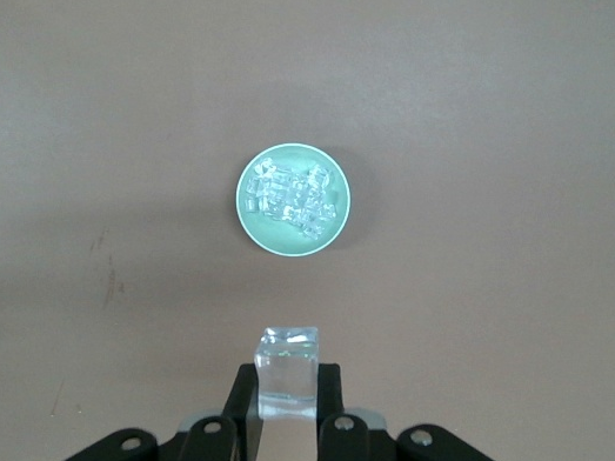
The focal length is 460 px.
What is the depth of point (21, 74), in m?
0.555
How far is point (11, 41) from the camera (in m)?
0.548
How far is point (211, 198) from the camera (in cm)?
58.5
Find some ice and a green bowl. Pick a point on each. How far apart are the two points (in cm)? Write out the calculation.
Ice: pixel (286, 356), depth ≈ 15.6 cm
Green bowl: pixel (278, 238), depth ≈ 56.8 cm
Offset in the image plane ≈ 4.8 cm
Depth offset = 56.8 - 15.6 = 41.2 cm
Total distance = √(offset in the image plane² + depth offset²) = √(4.8² + 41.2²) = 41.5 cm
